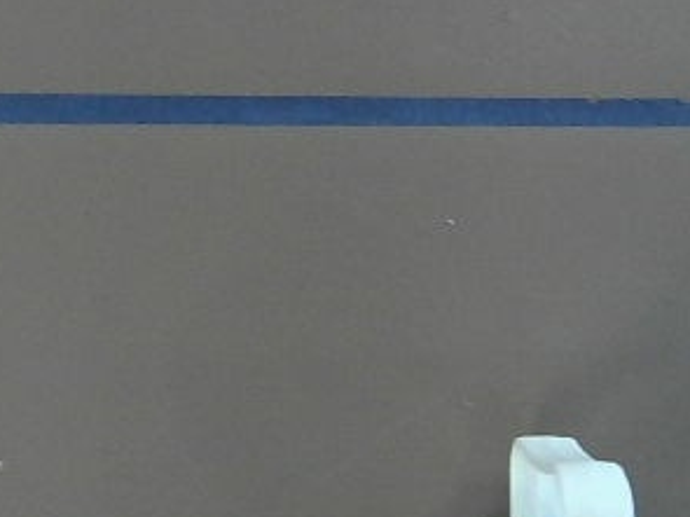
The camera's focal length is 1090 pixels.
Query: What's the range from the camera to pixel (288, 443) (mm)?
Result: 357 mm, roughly.
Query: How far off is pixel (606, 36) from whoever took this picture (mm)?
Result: Its depth is about 366 mm.
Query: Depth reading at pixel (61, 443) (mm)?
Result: Its depth is about 355 mm.
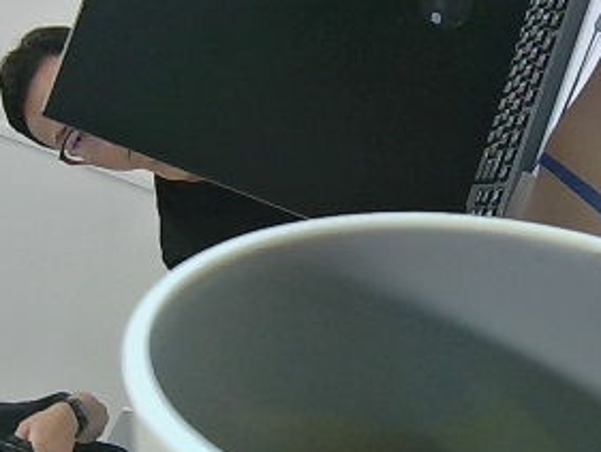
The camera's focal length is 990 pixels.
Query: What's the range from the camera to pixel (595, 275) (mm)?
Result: 139 mm, roughly.
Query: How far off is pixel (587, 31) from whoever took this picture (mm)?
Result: Its depth is about 943 mm.
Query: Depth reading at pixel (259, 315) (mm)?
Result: Its depth is about 139 mm.
